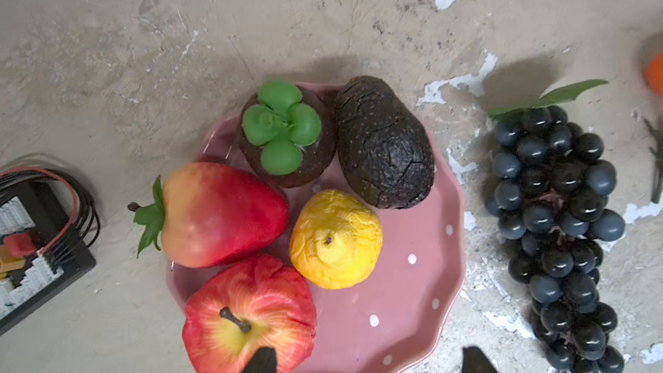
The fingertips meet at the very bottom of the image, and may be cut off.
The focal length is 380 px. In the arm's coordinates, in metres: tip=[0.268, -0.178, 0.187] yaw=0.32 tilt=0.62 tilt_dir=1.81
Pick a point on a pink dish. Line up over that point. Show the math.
Pink dish: pixel (383, 319)
Where the gripper would land: (355, 283)
Gap right in the picture ≈ 0.020 m
Gap up in the picture ≈ -0.029 m
Picture right, in the arm's axes = (cos(yaw), sin(yaw)) = (cos(0.32), sin(0.32)) = (0.949, 0.315)
Picture up, in the arm's axes = (-sin(yaw), cos(yaw)) = (-0.315, 0.949)
Move = gap right · picture right + gap up · picture up = 0.020 · (0.949, 0.315) + (-0.029) · (-0.315, 0.949) = (0.028, -0.021) m
Goal = tip + move = (0.268, -0.178) + (0.028, -0.021) = (0.296, -0.199) m
Length of the move = √(0.028² + (-0.021)²) = 0.035 m
Lined up before moving (within 0.02 m)? 0.035 ≥ 0.02, so no
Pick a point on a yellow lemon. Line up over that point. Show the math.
Yellow lemon: pixel (334, 246)
Where the gripper would land: (355, 283)
Gap right in the picture ≈ -0.012 m
Gap up in the picture ≈ 0.021 m
Picture right, in the arm's axes = (cos(yaw), sin(yaw)) = (cos(0.32), sin(0.32)) = (0.949, 0.315)
Picture up, in the arm's axes = (-sin(yaw), cos(yaw)) = (-0.315, 0.949)
Move = gap right · picture right + gap up · picture up = -0.012 · (0.949, 0.315) + 0.021 · (-0.315, 0.949) = (-0.018, 0.016) m
Goal = tip + move = (0.268, -0.178) + (-0.018, 0.016) = (0.250, -0.162) m
Length of the move = √((-0.018)² + 0.016²) = 0.024 m
Lined up before moving (within 0.02 m)? 0.024 ≥ 0.02, so no
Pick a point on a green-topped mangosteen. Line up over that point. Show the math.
Green-topped mangosteen: pixel (286, 121)
Where the gripper would land: (355, 283)
Gap right in the picture ≈ -0.038 m
Gap up in the picture ≈ 0.084 m
Picture right, in the arm's axes = (cos(yaw), sin(yaw)) = (cos(0.32), sin(0.32)) = (0.949, 0.315)
Picture up, in the arm's axes = (-sin(yaw), cos(yaw)) = (-0.315, 0.949)
Move = gap right · picture right + gap up · picture up = -0.038 · (0.949, 0.315) + 0.084 · (-0.315, 0.949) = (-0.063, 0.068) m
Goal = tip + move = (0.268, -0.178) + (-0.063, 0.068) = (0.205, -0.110) m
Length of the move = √((-0.063)² + 0.068²) = 0.093 m
Lined up before moving (within 0.02 m)? 0.093 ≥ 0.02, so no
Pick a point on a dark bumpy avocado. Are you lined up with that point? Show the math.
Dark bumpy avocado: pixel (383, 141)
Where the gripper would land: (355, 283)
Gap right in the picture ≈ 0.015 m
Gap up in the picture ≈ 0.074 m
Picture right, in the arm's axes = (cos(yaw), sin(yaw)) = (cos(0.32), sin(0.32)) = (0.949, 0.315)
Picture up, in the arm's axes = (-sin(yaw), cos(yaw)) = (-0.315, 0.949)
Move = gap right · picture right + gap up · picture up = 0.015 · (0.949, 0.315) + 0.074 · (-0.315, 0.949) = (-0.009, 0.075) m
Goal = tip + move = (0.268, -0.178) + (-0.009, 0.075) = (0.259, -0.103) m
Length of the move = √((-0.009)² + 0.075²) = 0.076 m
Lined up (within 0.02 m)? 0.076 ≥ 0.02, so no
